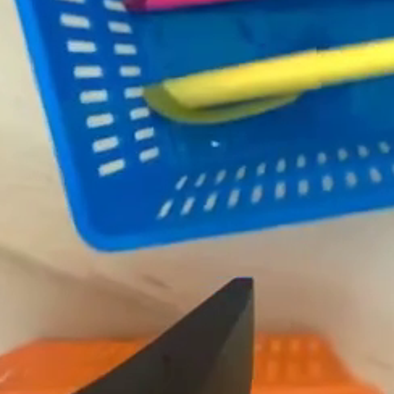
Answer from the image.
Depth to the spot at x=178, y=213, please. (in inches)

around 6.1 in

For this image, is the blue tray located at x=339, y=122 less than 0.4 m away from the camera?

yes

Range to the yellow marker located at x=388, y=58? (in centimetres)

around 14.4 cm

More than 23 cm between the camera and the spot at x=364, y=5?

no

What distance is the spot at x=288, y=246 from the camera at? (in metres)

around 0.196 m

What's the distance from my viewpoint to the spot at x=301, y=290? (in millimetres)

around 198 mm

